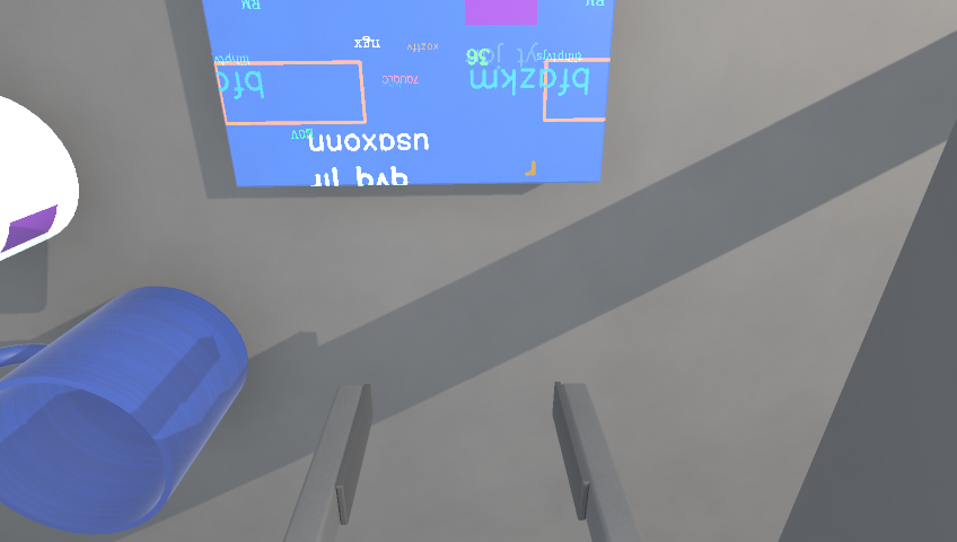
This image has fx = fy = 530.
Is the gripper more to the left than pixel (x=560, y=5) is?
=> yes
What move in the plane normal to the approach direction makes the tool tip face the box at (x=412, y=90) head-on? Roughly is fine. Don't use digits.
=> left two centimetres, then up seven centimetres
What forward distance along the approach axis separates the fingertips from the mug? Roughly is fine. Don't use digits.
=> eleven centimetres
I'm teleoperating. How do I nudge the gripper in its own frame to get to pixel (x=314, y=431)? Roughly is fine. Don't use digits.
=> left nine centimetres, then down thirteen centimetres, then forward fourteen centimetres
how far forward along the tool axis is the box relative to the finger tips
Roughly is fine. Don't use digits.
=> ten centimetres
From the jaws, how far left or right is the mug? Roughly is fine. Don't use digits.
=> left twenty centimetres
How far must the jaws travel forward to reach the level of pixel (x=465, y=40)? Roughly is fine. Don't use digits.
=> ten centimetres
